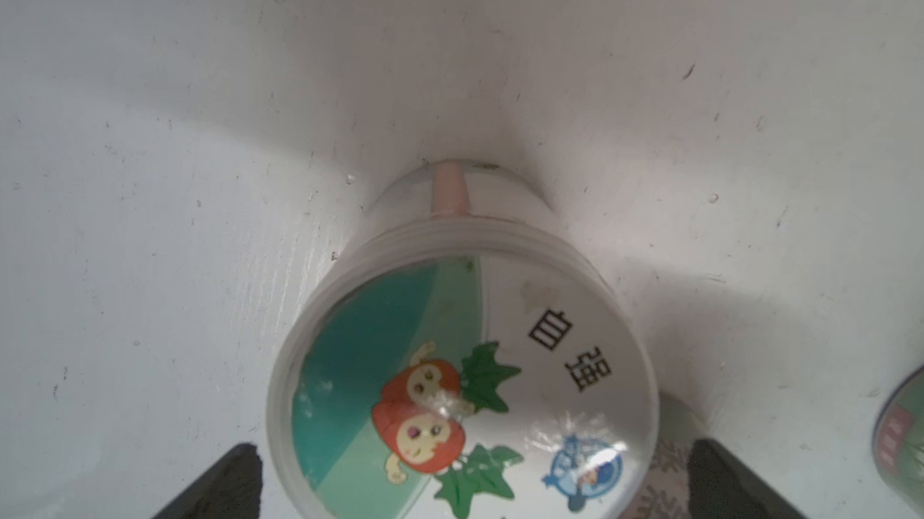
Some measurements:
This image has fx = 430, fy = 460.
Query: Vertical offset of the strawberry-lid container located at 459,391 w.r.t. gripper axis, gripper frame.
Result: Up: 0.7 inches.
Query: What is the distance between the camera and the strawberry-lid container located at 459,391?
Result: 3.5 inches.
